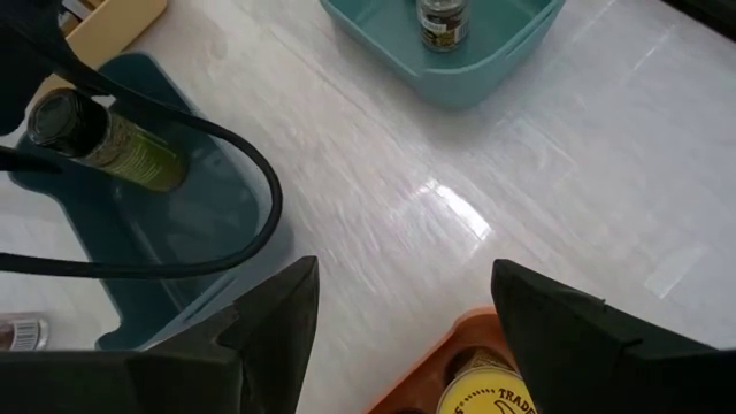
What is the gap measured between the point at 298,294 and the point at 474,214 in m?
0.224

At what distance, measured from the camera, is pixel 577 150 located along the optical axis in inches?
11.09

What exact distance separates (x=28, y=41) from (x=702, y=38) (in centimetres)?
41.7

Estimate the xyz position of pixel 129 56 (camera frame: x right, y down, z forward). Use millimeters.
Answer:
(-191, -120, 290)

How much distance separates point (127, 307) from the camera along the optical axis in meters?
0.268

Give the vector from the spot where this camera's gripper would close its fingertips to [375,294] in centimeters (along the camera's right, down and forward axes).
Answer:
(-0.9, 4.7, 17.9)

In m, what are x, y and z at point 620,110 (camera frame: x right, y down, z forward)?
(0.188, -0.075, 0.282)

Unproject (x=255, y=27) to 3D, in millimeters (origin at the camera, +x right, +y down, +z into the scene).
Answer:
(-118, -183, 372)

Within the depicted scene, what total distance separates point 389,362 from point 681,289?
205 mm

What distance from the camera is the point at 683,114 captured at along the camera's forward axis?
272mm

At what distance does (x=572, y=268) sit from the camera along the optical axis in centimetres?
26.4

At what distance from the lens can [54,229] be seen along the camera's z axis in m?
0.365

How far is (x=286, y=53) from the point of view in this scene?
357 millimetres

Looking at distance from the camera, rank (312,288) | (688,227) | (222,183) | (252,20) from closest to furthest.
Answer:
(312,288)
(688,227)
(222,183)
(252,20)

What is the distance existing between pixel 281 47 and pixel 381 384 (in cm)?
31.3

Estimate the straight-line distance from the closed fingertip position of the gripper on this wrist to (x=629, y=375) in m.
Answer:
0.060

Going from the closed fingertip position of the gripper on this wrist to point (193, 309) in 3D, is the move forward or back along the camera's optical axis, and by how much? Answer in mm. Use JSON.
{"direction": "forward", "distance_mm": 123}

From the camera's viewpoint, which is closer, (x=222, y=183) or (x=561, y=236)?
(x=561, y=236)

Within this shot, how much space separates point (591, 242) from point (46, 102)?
389 mm

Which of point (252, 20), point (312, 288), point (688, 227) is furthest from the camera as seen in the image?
point (252, 20)

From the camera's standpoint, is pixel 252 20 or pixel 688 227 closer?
pixel 688 227

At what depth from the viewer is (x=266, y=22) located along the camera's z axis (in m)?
0.371

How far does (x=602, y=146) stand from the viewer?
0.914 ft

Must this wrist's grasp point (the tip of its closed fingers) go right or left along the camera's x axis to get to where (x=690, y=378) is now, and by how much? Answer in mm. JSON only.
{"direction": "right", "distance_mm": 31}

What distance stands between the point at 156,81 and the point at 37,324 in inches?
9.49

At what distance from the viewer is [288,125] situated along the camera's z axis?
33.8 centimetres

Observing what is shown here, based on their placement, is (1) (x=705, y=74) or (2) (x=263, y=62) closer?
(1) (x=705, y=74)
